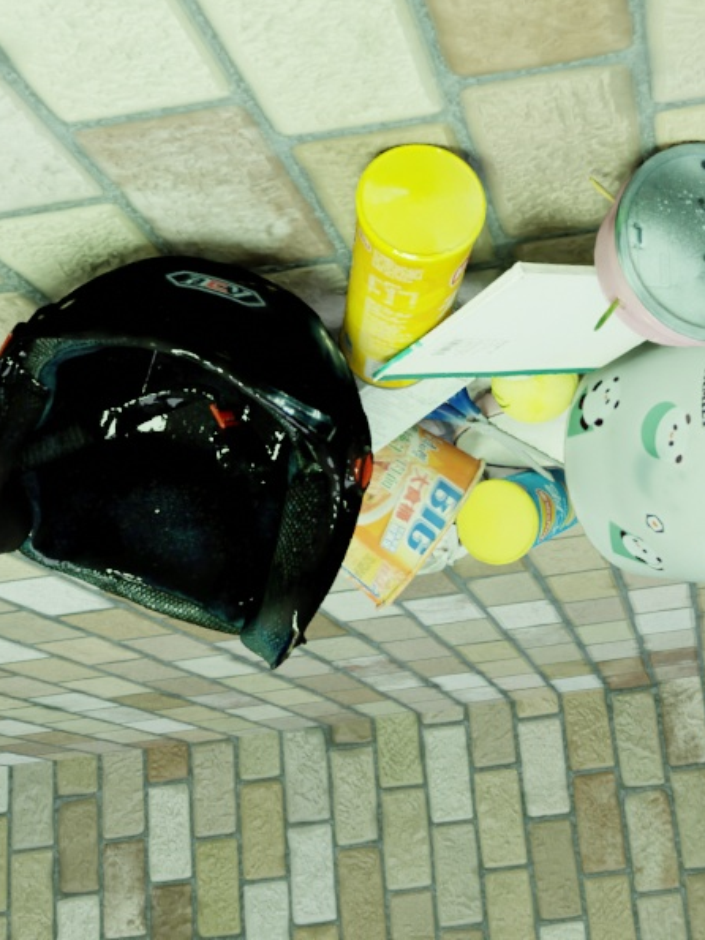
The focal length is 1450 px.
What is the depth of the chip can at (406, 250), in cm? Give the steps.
Edges: (423, 143), (401, 386)
Physical size across the line of sight ≈ 14.9 cm
Apparent size = √((423 - 401)² + (386 - 143)²) = 244 px
Depth = focal length · physical size / apparent size = 1450 · 14.9 / 244 = 88.5 cm
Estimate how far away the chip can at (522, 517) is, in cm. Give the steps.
Edges: (457, 534), (569, 501)
Physical size across the line of sight ≈ 10.5 cm
Apparent size = √((569 - 457)² + (534 - 501)²) = 117 px
Depth = focal length · physical size / apparent size = 1450 · 10.5 / 117 = 130.1 cm
